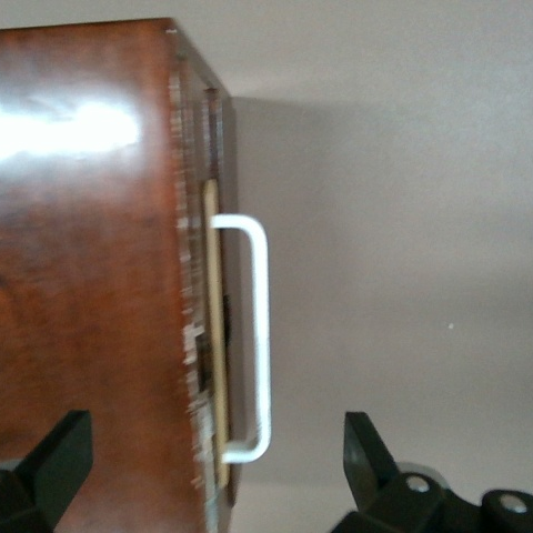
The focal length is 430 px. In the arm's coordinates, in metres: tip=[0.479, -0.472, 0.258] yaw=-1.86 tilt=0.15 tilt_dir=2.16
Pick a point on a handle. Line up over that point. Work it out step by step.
Handle: at (260, 334)
Spot straight below the gripper: (259, 280)
Gap right in the image ≈ 0.010 m
Gap up in the image ≈ -0.001 m
Image right, in the arm's axes = (cos(yaw), sin(yaw)) = (cos(-1.86), sin(-1.86)) = (-0.285, -0.958)
Image up, in the arm's axes = (-sin(yaw), cos(yaw)) = (0.958, -0.285)
Move = gap right · image right + gap up · image up = 0.010 · (-0.285, -0.958) + (-0.001) · (0.958, -0.285) = (-0.004, -0.009) m
New position = tip + move = (0.479, -0.472) + (-0.004, -0.009) = (0.475, -0.481) m
Distance to move = √((-0.004)² + (-0.009)²) = 0.010 m
Lined up already (within 0.02 m)? 0.010 < 0.02, so yes
